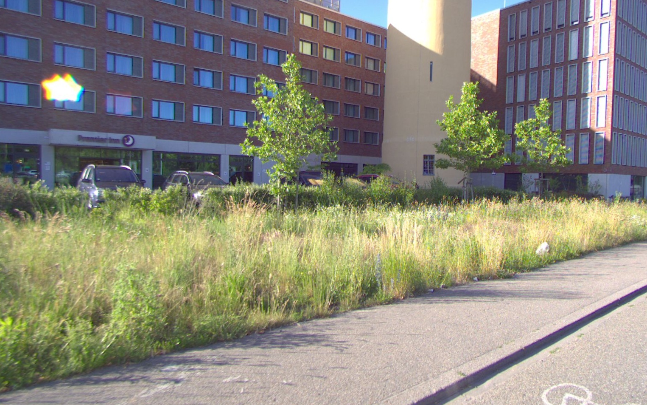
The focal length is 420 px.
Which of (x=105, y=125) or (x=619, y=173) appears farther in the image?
(x=619, y=173)

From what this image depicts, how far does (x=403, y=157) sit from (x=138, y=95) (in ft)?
76.8

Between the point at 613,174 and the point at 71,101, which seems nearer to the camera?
the point at 71,101

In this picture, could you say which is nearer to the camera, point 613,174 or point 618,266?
point 618,266

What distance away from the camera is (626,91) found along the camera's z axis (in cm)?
3988

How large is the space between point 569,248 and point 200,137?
31.9 metres

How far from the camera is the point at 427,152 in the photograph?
3897cm

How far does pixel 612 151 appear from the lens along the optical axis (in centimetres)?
3883

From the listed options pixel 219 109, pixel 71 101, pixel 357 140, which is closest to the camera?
pixel 71 101

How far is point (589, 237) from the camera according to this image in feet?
32.3

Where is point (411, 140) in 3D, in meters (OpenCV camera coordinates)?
(8.35, -5.64, 39.43)

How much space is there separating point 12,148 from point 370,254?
3055cm

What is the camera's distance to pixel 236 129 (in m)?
37.9

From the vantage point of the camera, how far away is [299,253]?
23.7 feet

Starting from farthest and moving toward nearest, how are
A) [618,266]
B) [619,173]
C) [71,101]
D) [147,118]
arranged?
[619,173] → [147,118] → [71,101] → [618,266]

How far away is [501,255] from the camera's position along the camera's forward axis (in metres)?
8.22

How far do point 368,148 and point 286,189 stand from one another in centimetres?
3919

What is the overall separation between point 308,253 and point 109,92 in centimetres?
3075

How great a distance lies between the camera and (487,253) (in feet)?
24.3

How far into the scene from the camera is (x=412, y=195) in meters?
18.0

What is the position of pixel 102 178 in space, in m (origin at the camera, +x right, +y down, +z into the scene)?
(-7.83, -0.84, 15.20)

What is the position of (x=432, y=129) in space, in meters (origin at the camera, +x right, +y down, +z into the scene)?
(10.24, -6.55, 38.84)

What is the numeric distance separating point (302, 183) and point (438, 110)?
26.7 meters
